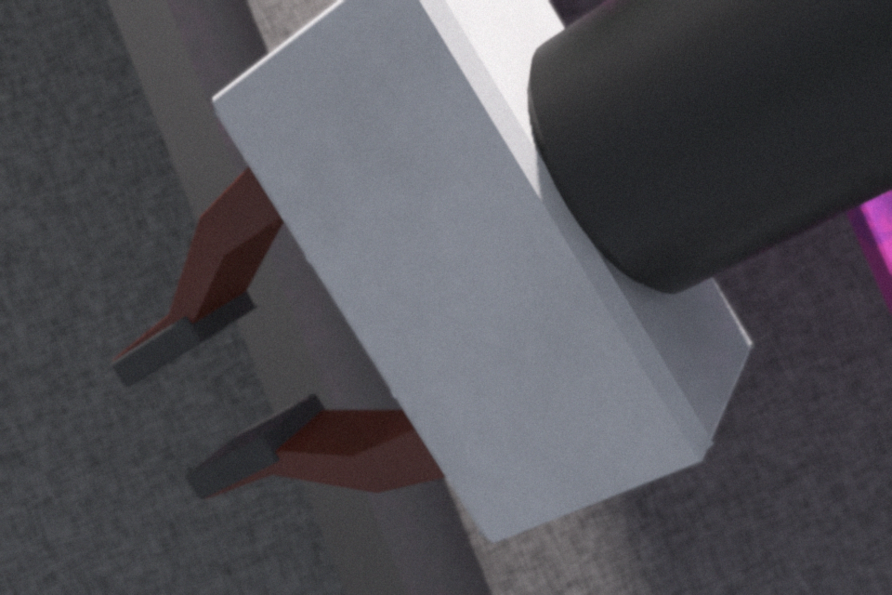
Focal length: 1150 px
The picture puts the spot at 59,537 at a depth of 125.0 cm.
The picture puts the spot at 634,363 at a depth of 21.4 cm.
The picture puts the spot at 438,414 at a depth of 23.6 cm.
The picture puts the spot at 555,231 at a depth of 21.2 cm.
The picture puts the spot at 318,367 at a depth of 42.3 cm.
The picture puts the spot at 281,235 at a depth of 49.4 cm.
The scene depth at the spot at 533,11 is 24.0 cm.
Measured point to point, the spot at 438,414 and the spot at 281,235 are 27.3 cm apart.
